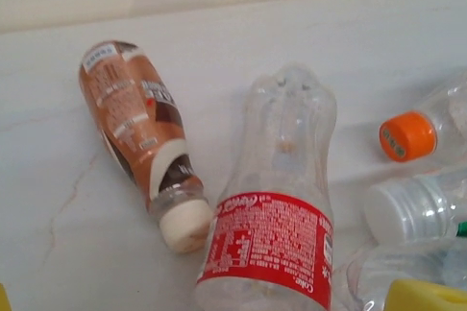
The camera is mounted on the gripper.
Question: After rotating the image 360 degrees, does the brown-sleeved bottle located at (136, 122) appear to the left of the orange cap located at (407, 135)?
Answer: Yes

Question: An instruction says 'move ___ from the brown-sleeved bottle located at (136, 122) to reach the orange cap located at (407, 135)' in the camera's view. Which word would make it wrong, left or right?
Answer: Left

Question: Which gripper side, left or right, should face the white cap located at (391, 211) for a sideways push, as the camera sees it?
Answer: Right

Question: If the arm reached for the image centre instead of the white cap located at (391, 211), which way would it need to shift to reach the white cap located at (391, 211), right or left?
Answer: Right

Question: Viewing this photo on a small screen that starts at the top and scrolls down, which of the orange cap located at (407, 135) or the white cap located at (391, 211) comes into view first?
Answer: The orange cap

